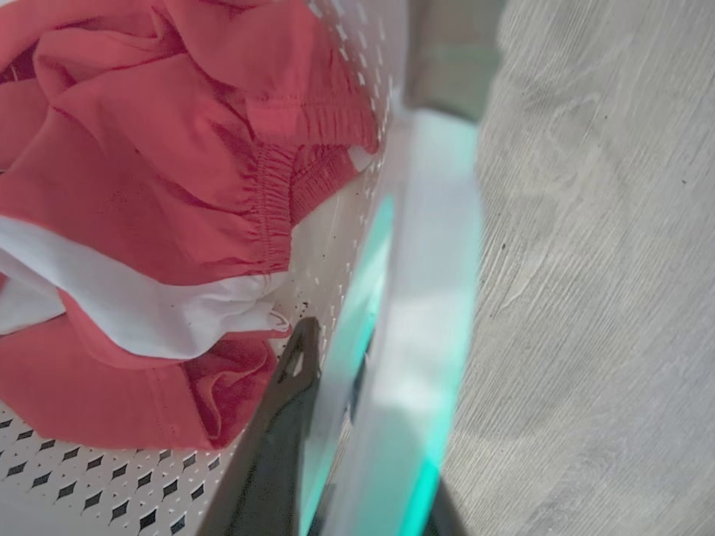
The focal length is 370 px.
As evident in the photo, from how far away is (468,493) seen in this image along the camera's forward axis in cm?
37.7

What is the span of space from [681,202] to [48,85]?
418 mm

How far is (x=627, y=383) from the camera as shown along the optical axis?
34.2 centimetres

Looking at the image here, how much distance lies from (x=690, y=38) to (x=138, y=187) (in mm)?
378

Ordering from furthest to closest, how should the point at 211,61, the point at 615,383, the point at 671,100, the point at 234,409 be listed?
1. the point at 615,383
2. the point at 671,100
3. the point at 234,409
4. the point at 211,61

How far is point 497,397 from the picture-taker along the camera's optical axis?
0.350 meters

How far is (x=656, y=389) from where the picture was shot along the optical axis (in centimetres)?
34.2

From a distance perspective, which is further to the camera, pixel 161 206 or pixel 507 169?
pixel 507 169

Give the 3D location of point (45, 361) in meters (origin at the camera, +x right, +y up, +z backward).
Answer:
(-0.146, -0.044, -0.158)

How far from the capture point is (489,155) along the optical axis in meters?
0.295

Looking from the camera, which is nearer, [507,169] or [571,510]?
[507,169]

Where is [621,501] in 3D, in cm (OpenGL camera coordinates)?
(26.0, -23.1, -37.3)

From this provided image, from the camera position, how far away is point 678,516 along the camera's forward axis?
0.375m

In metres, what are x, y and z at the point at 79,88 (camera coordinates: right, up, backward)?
(-0.115, 0.075, -0.140)

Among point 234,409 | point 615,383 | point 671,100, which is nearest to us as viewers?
point 234,409

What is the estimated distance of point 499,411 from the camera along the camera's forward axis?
35.3cm

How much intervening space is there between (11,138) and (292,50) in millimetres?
132

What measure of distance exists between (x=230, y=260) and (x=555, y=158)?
26.2 cm

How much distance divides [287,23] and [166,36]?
2.05 inches

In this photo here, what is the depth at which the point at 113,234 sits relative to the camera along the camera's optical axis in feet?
0.453

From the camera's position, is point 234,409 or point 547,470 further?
point 547,470

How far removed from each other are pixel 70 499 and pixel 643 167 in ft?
1.371

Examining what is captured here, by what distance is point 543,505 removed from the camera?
1.240 ft
